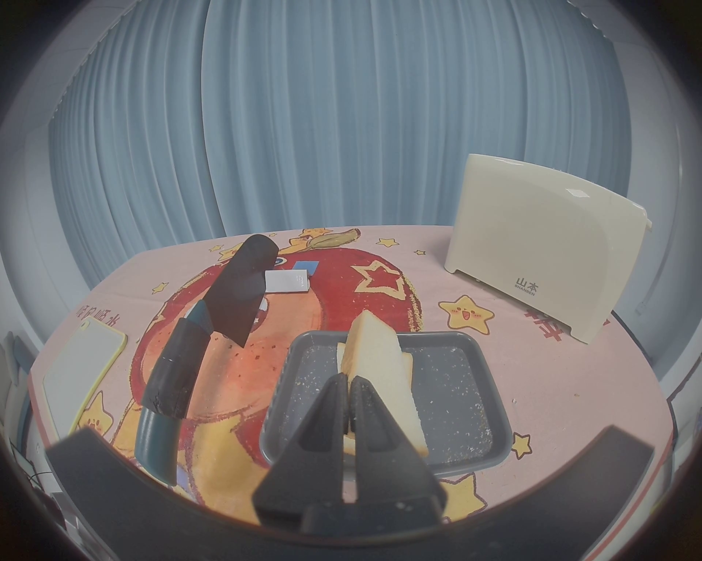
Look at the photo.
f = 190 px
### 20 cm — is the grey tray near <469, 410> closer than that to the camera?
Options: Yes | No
Yes

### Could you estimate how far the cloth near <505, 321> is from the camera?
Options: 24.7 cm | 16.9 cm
16.9 cm

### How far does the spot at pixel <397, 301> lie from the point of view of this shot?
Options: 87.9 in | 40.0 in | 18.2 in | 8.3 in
8.3 in

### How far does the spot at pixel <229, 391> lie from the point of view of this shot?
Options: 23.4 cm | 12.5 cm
12.5 cm

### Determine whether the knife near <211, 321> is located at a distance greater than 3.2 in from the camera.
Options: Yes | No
Yes

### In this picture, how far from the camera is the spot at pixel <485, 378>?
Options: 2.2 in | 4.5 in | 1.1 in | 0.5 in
4.5 in

